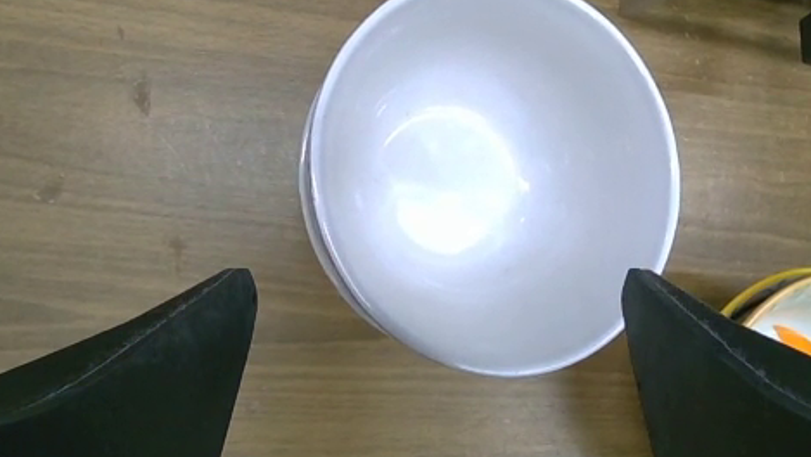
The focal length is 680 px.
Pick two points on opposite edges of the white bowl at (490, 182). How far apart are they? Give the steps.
Real span ≈ 11.5 cm
Edges: (327, 77), (660, 268)
Span in the image = √((660 - 327)² + (268 - 77)²) = 384 px
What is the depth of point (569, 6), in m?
0.205
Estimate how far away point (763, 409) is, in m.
0.081
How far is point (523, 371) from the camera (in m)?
0.188
